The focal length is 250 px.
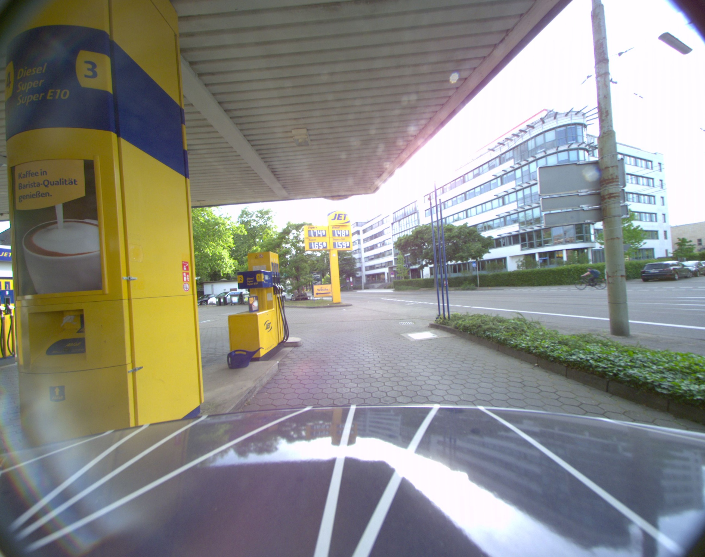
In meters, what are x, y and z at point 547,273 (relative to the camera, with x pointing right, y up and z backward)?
(19.70, 0.76, -25.20)

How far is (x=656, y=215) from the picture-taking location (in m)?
44.0

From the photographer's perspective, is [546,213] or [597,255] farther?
[597,255]

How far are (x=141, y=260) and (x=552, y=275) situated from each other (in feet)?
104

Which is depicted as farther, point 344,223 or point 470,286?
point 470,286

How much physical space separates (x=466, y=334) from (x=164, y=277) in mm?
6396

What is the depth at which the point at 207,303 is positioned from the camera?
2998 cm

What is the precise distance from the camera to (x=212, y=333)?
34.9ft

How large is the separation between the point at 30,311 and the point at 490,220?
4578cm

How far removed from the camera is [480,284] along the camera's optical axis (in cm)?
3272

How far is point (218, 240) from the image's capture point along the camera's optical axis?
120ft

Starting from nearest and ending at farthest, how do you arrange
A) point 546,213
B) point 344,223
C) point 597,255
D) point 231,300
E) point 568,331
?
point 546,213
point 568,331
point 344,223
point 231,300
point 597,255

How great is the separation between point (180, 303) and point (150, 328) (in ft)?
1.42

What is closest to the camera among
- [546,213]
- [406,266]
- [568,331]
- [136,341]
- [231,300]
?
[136,341]

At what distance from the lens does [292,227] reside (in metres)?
26.2

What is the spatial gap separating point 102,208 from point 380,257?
239 feet

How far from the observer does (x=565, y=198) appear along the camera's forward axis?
6306 millimetres

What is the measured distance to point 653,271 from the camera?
68.8 ft

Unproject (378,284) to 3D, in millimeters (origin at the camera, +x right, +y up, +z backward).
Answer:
(6652, -851, -66778)

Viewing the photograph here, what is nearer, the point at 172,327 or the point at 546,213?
the point at 172,327

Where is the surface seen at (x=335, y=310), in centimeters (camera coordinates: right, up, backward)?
(-133, -212, -1814)

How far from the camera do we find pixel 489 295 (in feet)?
70.4

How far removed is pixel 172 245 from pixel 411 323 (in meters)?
9.35
